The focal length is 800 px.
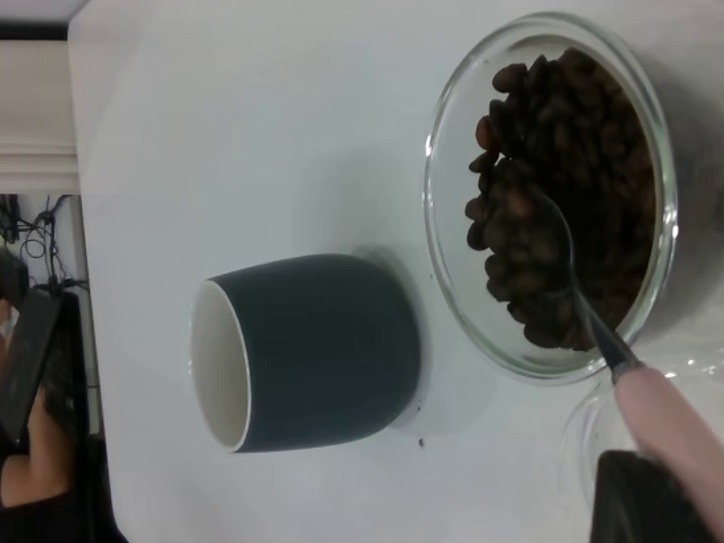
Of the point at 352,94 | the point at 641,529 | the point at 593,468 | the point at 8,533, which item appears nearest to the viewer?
the point at 641,529

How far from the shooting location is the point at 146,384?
798 mm

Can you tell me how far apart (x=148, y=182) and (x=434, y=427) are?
0.438 meters

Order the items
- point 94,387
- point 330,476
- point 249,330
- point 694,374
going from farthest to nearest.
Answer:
point 94,387 → point 330,476 → point 249,330 → point 694,374

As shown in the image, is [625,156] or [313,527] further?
[313,527]

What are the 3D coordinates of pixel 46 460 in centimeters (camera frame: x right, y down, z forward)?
(-68.2, 41.0, 175.4)

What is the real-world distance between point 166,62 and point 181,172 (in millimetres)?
88

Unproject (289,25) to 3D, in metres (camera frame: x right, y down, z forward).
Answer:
(-0.041, -0.138, 0.460)

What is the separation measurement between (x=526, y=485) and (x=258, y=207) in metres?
0.269

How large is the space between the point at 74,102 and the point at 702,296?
82.9 cm

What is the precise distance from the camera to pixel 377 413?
1.231ft

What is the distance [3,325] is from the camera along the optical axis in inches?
80.23

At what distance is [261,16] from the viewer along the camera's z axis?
489 mm

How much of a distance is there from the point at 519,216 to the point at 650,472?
108 mm

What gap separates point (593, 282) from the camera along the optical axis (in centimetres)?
20.2

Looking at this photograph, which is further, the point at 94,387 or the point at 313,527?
the point at 94,387

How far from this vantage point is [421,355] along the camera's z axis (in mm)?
380

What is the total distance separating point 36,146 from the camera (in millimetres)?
941

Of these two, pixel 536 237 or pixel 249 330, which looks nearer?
pixel 536 237

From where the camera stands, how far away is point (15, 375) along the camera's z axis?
147.4 cm

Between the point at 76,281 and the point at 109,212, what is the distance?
55.7cm

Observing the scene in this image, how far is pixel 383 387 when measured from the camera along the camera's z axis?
367 millimetres

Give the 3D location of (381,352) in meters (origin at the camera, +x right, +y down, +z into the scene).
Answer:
(0.009, 0.037, 0.363)
